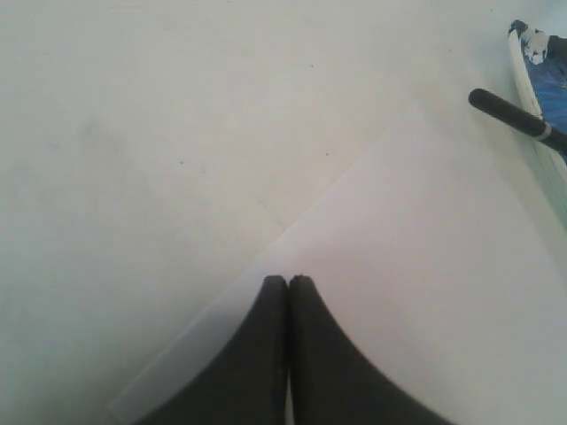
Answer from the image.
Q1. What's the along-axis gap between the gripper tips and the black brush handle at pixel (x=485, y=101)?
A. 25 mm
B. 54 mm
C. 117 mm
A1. C

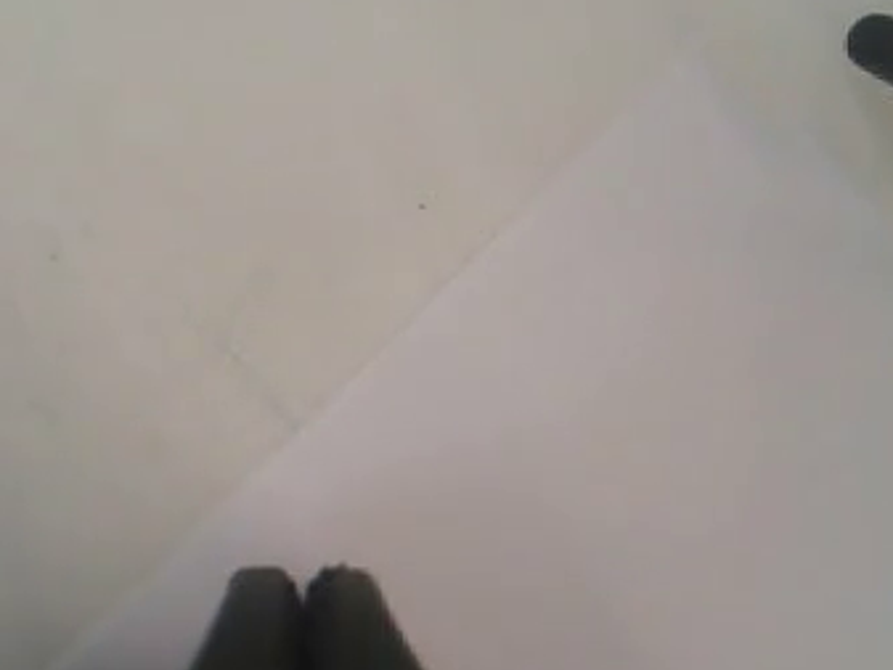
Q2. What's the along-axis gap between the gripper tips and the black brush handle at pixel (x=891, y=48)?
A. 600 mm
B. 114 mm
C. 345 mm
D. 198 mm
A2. B

